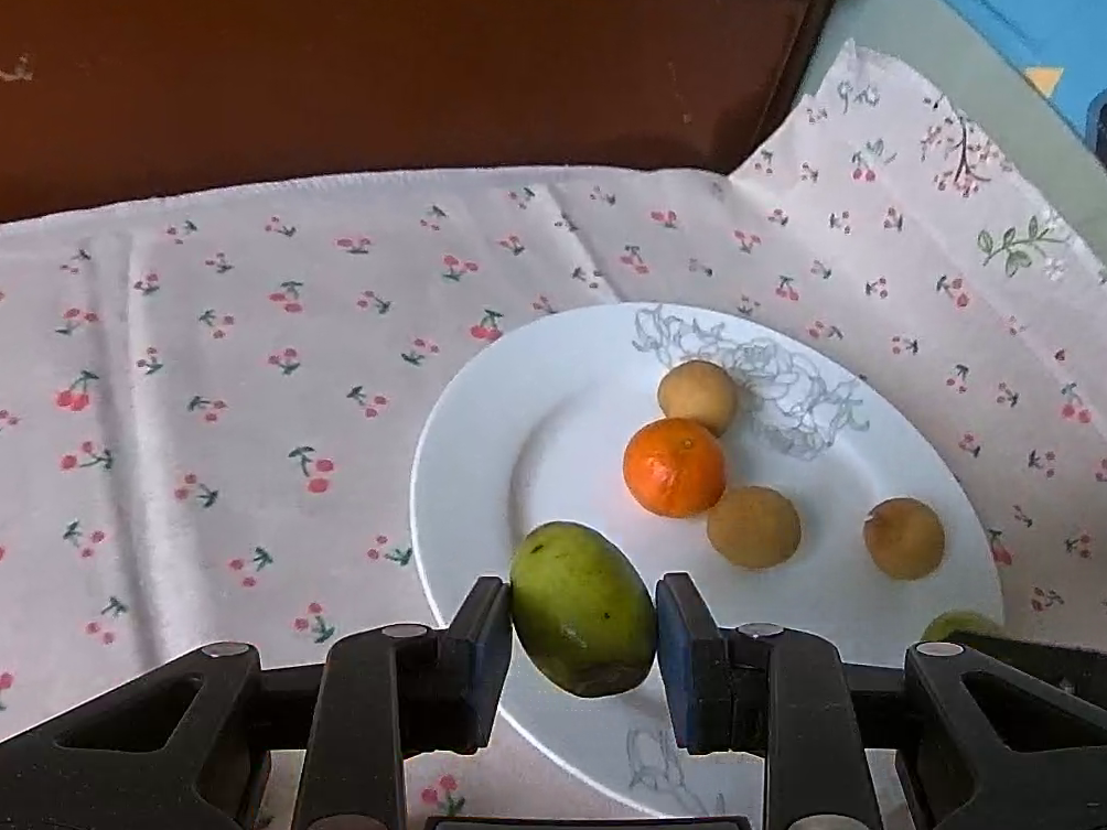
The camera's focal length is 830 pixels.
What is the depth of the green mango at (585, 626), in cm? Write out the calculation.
Actual span ≈ 3.2 cm
Opposite edges: (572, 523), (594, 697)
Span in pixels = √((594 − 572)² + (697 − 523)²) = 175 px
Depth = focal length × actual span / span in pixels = 830 × 3.2 / 175 = 15.2 cm
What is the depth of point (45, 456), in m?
0.215
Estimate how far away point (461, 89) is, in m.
0.338
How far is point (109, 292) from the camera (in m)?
0.266
